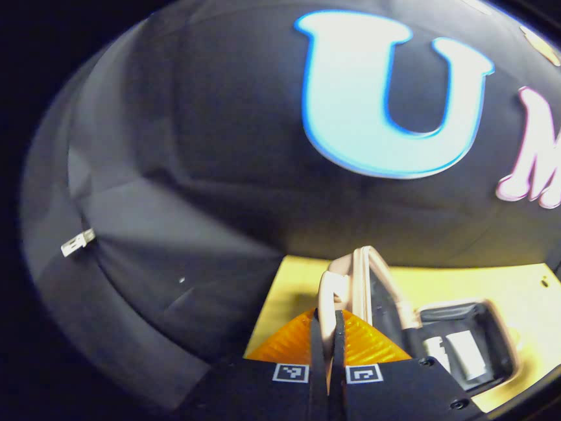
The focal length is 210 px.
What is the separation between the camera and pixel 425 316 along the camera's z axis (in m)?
0.321

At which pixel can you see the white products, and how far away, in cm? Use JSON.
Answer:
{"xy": [465, 355], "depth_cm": 20.3}

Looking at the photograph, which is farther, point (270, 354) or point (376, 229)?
point (376, 229)

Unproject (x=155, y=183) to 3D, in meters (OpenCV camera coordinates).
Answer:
(-0.246, -0.059, 0.352)

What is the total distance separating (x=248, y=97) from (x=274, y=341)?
0.299m

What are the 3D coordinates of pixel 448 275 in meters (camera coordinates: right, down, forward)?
(0.485, 0.224, 0.449)

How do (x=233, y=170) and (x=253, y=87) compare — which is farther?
(x=233, y=170)

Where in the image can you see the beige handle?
(331,290)

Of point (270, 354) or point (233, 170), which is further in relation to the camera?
point (233, 170)

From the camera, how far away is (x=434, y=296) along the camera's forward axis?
41.2cm

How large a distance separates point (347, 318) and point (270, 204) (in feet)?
0.980

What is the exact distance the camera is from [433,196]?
0.957 feet

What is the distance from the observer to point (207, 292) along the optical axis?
0.509 m

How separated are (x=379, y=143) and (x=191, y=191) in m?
0.343

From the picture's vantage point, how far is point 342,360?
0.215 feet

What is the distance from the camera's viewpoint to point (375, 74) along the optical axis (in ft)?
0.616

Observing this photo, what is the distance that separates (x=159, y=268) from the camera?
15.16 inches

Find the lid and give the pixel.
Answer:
(369, 284)

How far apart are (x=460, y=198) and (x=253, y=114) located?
0.384m

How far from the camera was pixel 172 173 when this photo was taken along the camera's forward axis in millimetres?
359
